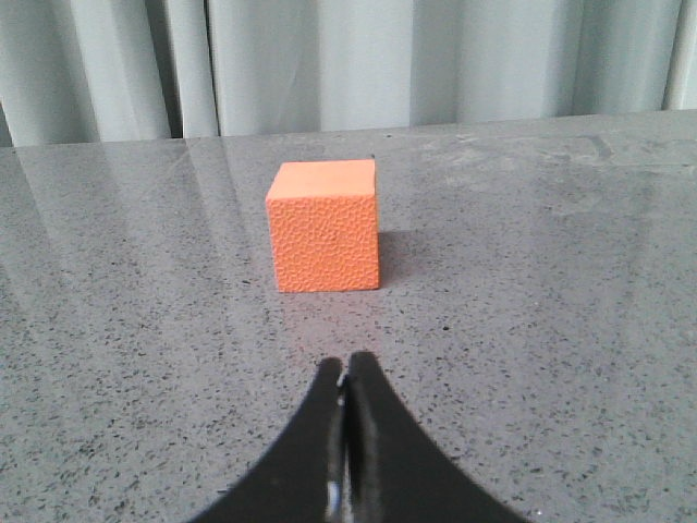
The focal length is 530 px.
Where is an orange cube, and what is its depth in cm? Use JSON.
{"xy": [320, 202], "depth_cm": 29.0}
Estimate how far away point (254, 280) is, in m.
0.333
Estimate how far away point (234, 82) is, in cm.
62.2
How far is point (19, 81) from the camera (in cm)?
63.2
